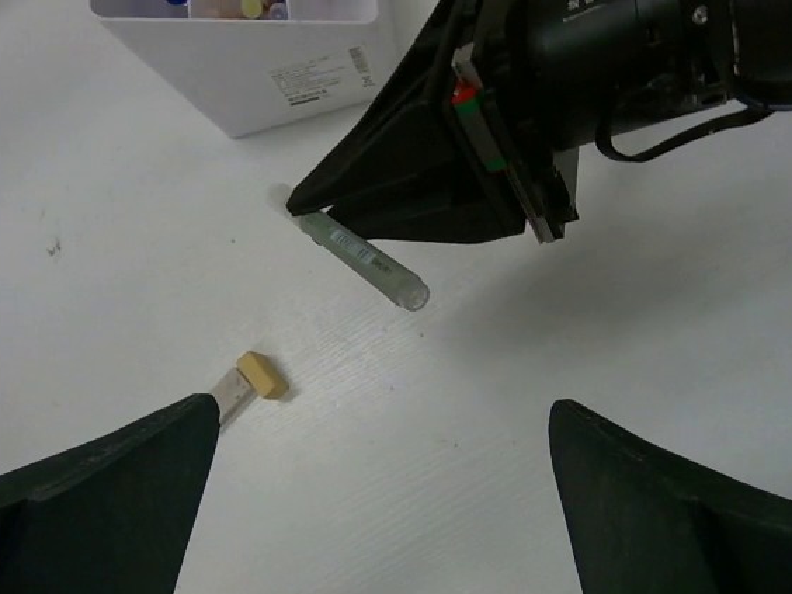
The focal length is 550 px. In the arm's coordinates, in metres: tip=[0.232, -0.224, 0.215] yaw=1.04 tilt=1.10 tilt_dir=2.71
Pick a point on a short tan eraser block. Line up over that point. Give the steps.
Short tan eraser block: pixel (254, 365)
Going straight down, the gripper lands at: (456, 439)
Error right in the image ≈ -0.129 m
Error up in the image ≈ 0.047 m
Image right, in the arm's axes = (cos(yaw), sin(yaw)) = (cos(1.04), sin(1.04)) = (0.506, 0.862)
Image up, in the arm's axes = (-sin(yaw), cos(yaw)) = (-0.862, 0.506)
Move = error right * image right + error up * image up = -0.129 * (0.506, 0.862) + 0.047 * (-0.862, 0.506) = (-0.106, -0.087) m
Target = tip + move = (0.232, -0.224) + (-0.106, -0.087) = (0.126, -0.311) m
Distance to move = sqrt((-0.106)^2 + (-0.087)^2) = 0.137 m
Already lined up (within 0.02 m)? 0.137 >= 0.02, so no
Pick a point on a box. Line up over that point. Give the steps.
Box: pixel (254, 73)
Going straight down, the gripper lands at: (456, 439)
Error right in the image ≈ -0.118 m
Error up in the image ≈ 0.229 m
Image right, in the arm's axes = (cos(yaw), sin(yaw)) = (cos(1.04), sin(1.04)) = (0.506, 0.862)
Image up, in the arm's axes = (-sin(yaw), cos(yaw)) = (-0.862, 0.506)
Move = error right * image right + error up * image up = -0.118 * (0.506, 0.862) + 0.229 * (-0.862, 0.506) = (-0.257, 0.014) m
Target = tip + move = (0.232, -0.224) + (-0.257, 0.014) = (-0.025, -0.210) m
Distance to move = sqrt((-0.257)^2 + 0.014^2) = 0.257 m
Already lined up (within 0.02 m)? 0.257 >= 0.02, so no
